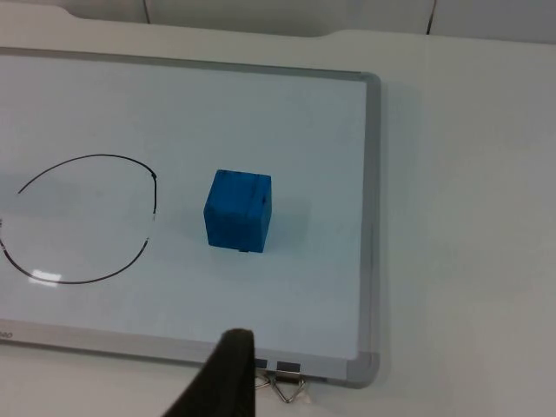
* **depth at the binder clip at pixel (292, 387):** 0.393 m
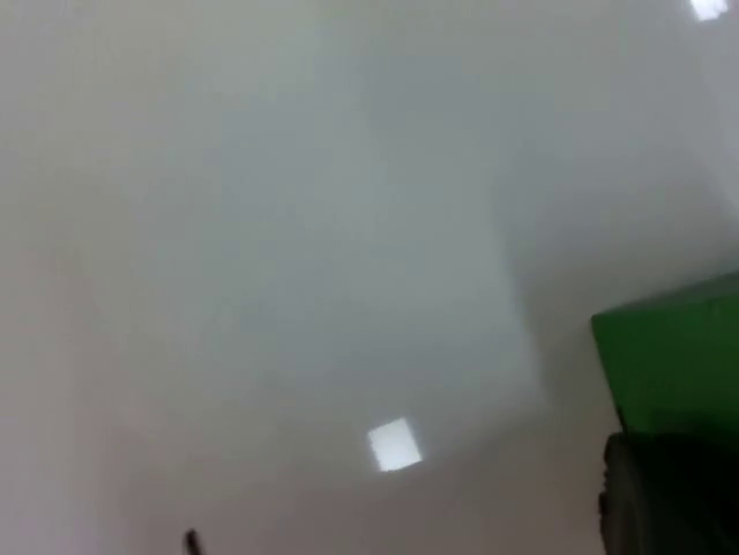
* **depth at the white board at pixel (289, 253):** 0.126 m
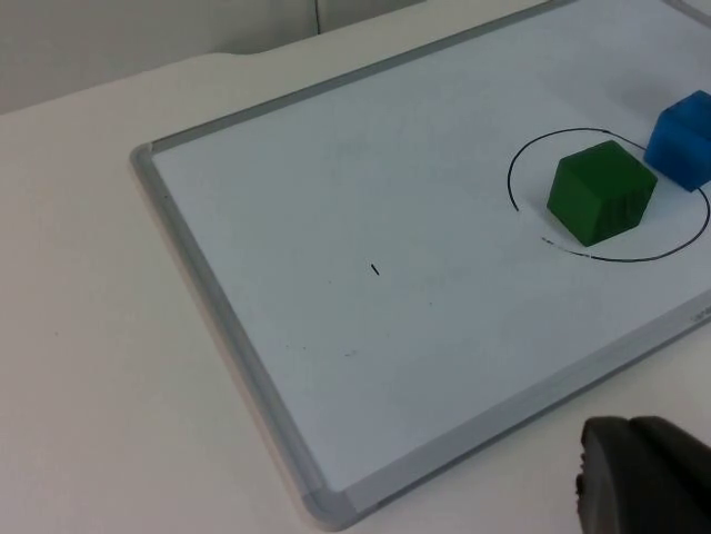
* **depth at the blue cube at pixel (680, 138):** 0.511 m
